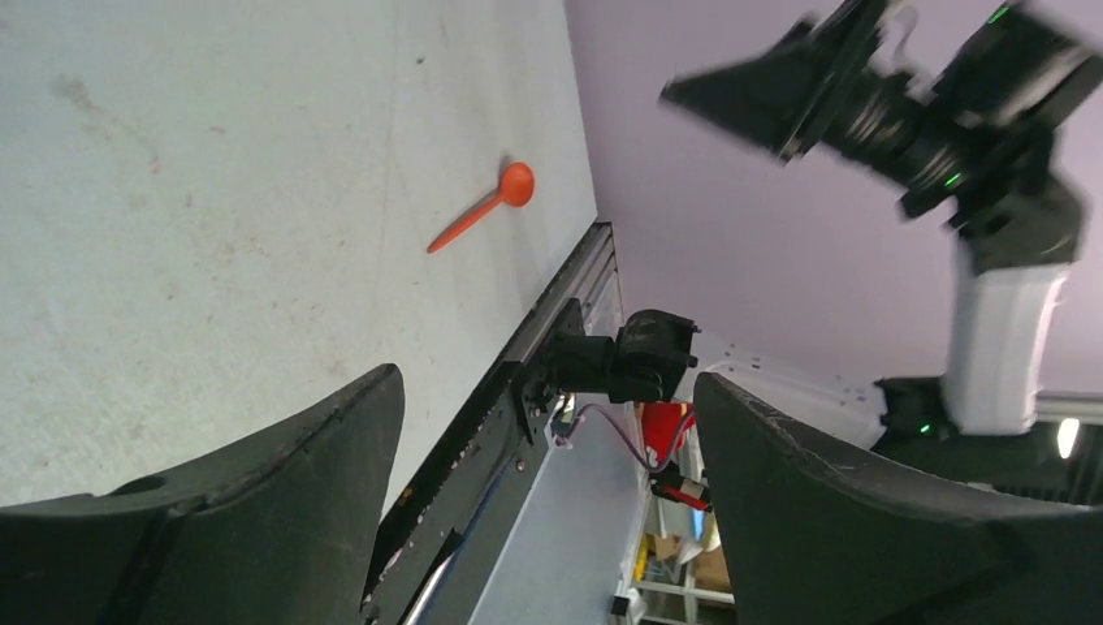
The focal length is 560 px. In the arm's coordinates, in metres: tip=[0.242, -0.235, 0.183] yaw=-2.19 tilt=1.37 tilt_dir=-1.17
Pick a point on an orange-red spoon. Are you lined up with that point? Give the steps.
Orange-red spoon: at (518, 181)
Where the gripper would land if lowered straight down: (127, 381)
Gap right in the image: about 0.317 m
Gap up in the image: about 0.182 m
Image right, in the arm's axes = (cos(yaw), sin(yaw)) = (cos(-2.19), sin(-2.19)) = (-0.580, -0.814)
Image up, in the arm's axes = (-sin(yaw), cos(yaw)) = (0.814, -0.580)
Move = gap right * image right + gap up * image up = 0.317 * (-0.580, -0.814) + 0.182 * (0.814, -0.580) = (-0.036, -0.364) m
Target = tip + move = (0.242, -0.235) + (-0.036, -0.364) = (0.206, -0.599) m
Distance to move = sqrt((-0.036)^2 + (-0.364)^2) = 0.366 m
Lined up (within 0.02 m)? 0.366 >= 0.02, so no
